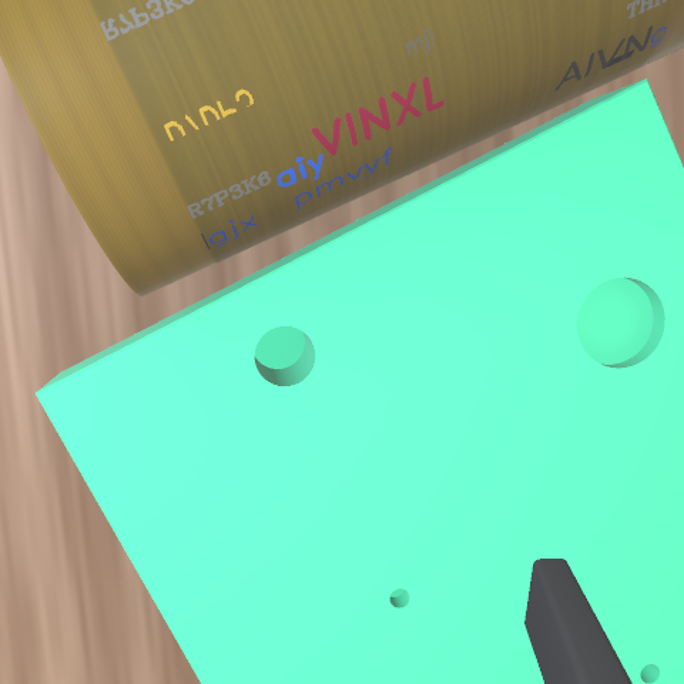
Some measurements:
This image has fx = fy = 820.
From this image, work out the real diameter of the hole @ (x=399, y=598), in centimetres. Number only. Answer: 0.4
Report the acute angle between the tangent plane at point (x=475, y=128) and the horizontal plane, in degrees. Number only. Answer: 68
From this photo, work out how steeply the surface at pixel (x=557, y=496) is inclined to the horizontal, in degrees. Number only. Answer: 0
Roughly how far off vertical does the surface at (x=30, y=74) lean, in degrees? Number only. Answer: 80
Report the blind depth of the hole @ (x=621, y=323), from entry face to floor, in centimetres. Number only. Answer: 0.5
